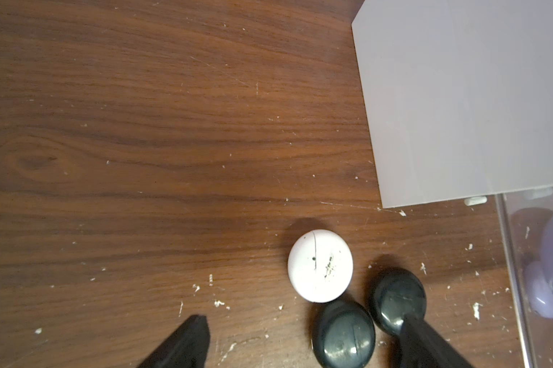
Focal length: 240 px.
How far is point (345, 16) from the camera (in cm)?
23.3
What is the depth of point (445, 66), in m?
0.14
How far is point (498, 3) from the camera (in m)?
0.11
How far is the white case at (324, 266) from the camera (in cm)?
17.8
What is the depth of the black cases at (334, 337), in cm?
17.5
